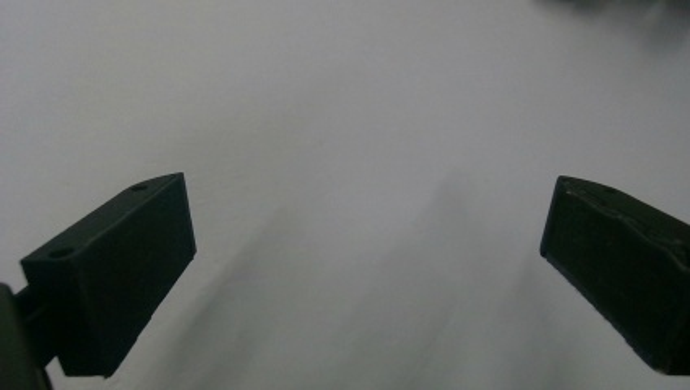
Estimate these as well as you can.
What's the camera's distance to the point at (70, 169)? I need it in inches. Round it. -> It's about 5 in away.
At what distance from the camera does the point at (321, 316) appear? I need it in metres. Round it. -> It's 0.11 m away.
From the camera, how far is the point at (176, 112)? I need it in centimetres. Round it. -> Approximately 15 cm.
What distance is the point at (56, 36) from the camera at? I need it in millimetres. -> Roughly 164 mm from the viewpoint.
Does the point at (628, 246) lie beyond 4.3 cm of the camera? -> Yes.
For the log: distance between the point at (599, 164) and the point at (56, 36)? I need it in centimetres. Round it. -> About 25 cm apart.
